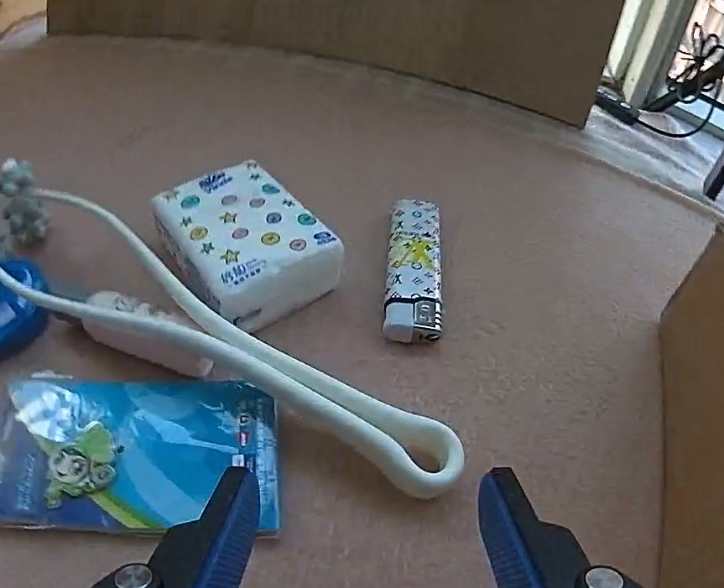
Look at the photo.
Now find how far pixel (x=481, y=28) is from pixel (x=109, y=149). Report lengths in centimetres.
27.7 centimetres
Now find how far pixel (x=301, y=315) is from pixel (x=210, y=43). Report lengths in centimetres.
33.6 centimetres
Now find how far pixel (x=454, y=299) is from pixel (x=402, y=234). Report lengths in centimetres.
3.9 centimetres
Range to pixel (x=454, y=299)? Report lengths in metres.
0.228 metres
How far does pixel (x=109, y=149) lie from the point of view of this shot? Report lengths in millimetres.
291 millimetres
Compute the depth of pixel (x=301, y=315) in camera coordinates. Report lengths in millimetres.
213 millimetres
